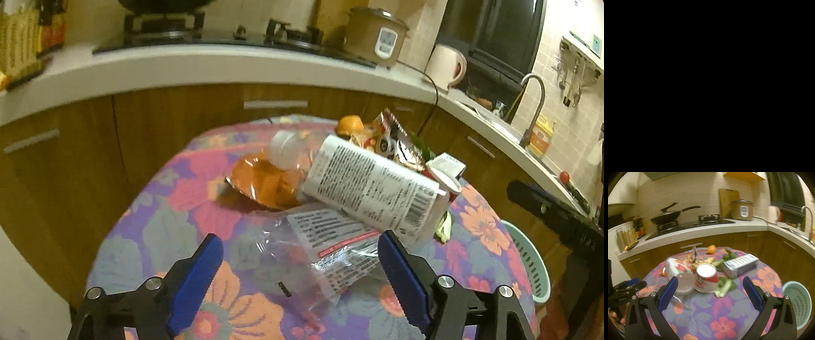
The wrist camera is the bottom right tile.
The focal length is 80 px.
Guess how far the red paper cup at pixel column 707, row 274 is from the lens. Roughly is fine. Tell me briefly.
Estimated at 193 millimetres.
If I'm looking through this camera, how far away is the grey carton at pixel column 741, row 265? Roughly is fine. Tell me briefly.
Maybe 255 millimetres.
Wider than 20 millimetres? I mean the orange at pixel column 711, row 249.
yes
